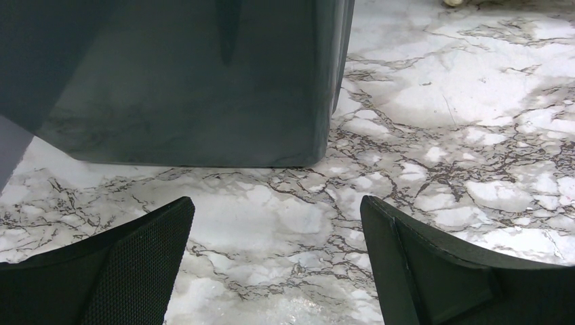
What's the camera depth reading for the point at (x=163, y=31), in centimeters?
11.8 cm

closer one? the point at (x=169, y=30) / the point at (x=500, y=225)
the point at (x=169, y=30)

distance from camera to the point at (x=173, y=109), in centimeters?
16.6 cm

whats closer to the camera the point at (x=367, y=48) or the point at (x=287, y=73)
the point at (x=287, y=73)

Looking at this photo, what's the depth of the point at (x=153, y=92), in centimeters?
15.3 cm

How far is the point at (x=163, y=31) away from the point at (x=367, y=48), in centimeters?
21.6 cm

